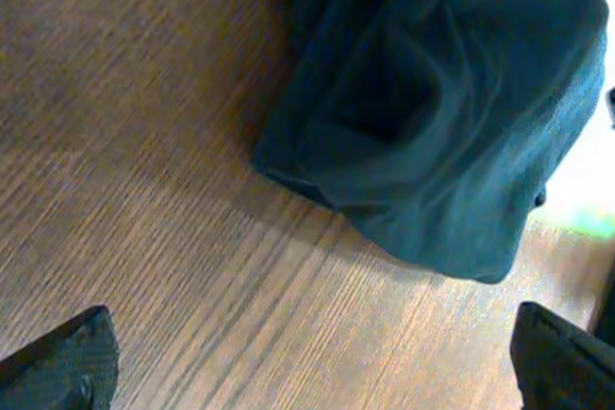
To center on the cloth located at [430, 116], the arm must translate right.
The along-axis distance from the fingertips to the cloth located at [430, 116] works out to 2.3 inches.
